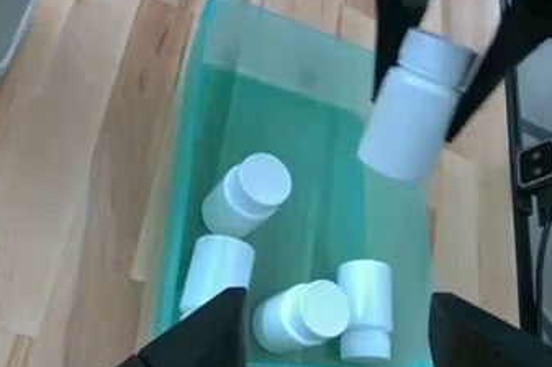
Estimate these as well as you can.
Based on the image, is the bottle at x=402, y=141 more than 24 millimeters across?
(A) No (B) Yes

(B) Yes

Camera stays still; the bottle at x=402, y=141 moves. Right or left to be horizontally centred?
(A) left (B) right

(A) left

